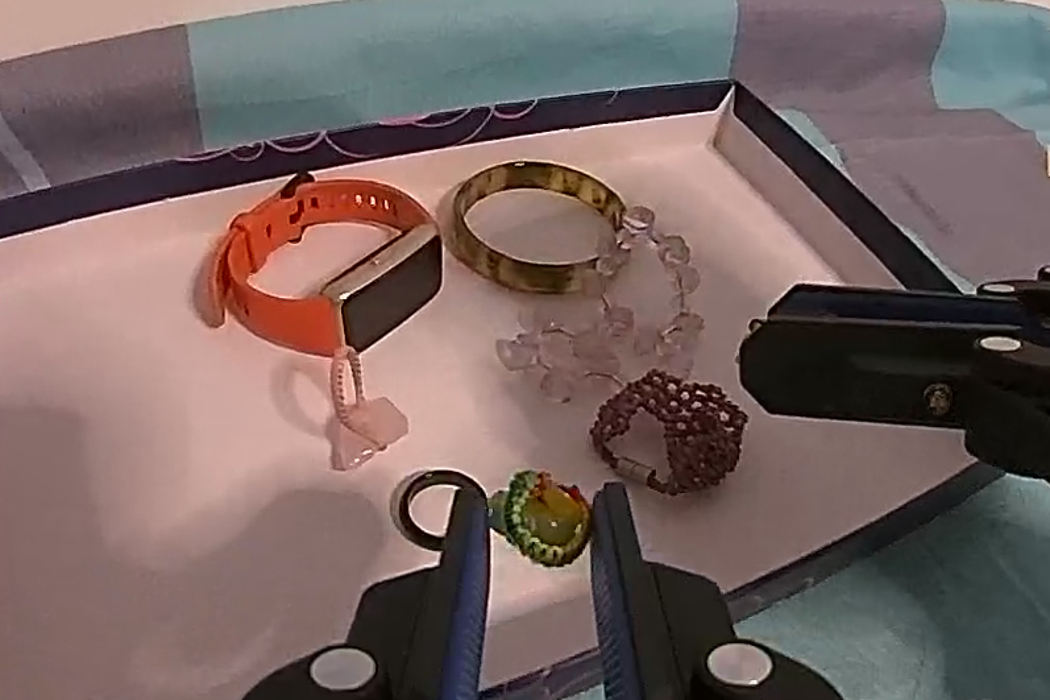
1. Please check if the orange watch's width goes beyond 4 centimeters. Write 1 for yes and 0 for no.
1
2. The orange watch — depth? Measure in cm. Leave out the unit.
21.8
